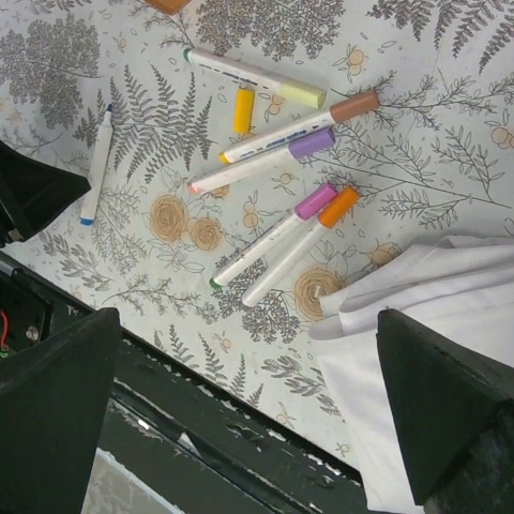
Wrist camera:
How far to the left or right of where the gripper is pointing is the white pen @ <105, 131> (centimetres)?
13.0 centimetres to the left
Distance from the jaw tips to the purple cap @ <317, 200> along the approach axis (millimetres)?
156 millimetres
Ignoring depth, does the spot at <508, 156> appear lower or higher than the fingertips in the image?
higher
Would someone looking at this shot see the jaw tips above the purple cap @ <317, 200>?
no
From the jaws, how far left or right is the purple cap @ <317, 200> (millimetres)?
46 millimetres to the right
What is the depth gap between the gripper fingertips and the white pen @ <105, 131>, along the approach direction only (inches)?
10.6 inches
